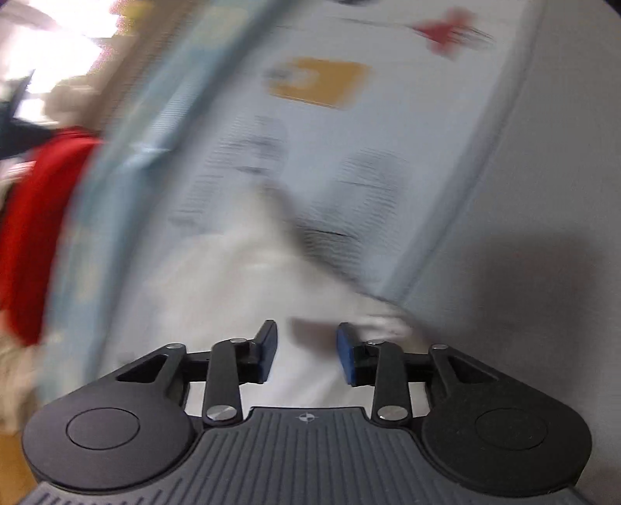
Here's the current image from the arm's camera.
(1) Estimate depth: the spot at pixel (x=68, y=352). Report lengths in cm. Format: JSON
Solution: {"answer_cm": 49.9}
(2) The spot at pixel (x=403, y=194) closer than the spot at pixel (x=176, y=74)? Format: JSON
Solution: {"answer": true}
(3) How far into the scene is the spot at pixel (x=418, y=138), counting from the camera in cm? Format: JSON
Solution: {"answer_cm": 18.9}
